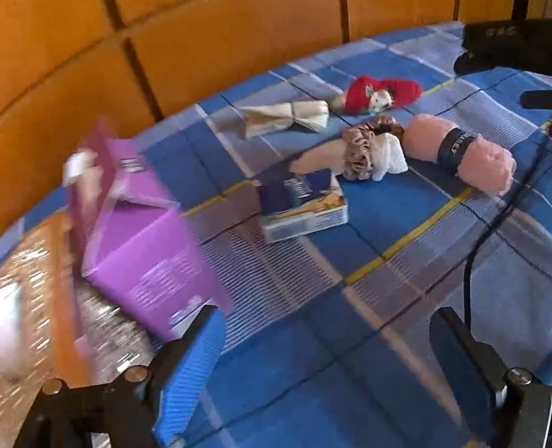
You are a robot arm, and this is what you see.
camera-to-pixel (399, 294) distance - 9 in
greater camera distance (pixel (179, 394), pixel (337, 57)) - pixel (337, 57)
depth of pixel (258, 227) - 11 in
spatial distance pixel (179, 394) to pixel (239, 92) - 18 in
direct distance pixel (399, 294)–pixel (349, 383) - 3 in
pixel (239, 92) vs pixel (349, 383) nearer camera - pixel (349, 383)
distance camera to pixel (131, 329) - 8 in
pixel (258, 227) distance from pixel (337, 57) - 14 in
